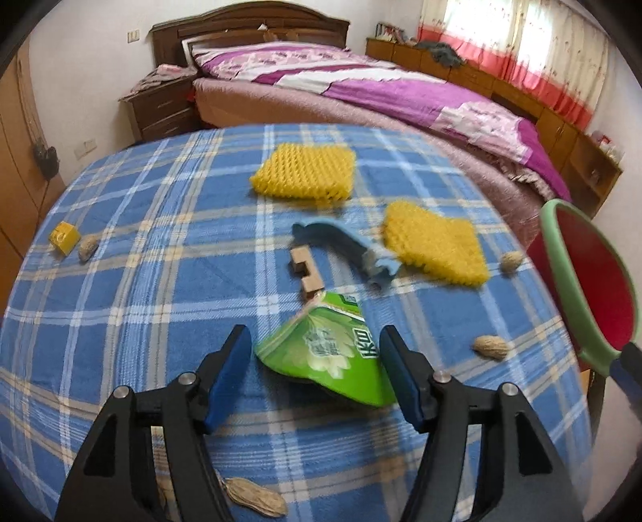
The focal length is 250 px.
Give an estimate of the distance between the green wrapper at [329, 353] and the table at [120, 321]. My estimate is 5.2 inches.
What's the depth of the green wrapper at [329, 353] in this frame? Close to 3.9 inches.
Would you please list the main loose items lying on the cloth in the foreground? Yellow textured cloths, green packet, blue-grey curved object, brown notched piece, small yellow block, small tan lumps
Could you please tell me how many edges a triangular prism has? Nine edges
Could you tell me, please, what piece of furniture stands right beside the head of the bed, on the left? A dark wooden nightstand stands next to the head of the bed.
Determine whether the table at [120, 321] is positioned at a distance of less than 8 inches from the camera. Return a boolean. true
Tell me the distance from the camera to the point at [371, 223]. Estimated at 7.3 inches.
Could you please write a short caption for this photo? A robot gripper hovers over small items scattered on a plaid cloth in a bedroom.
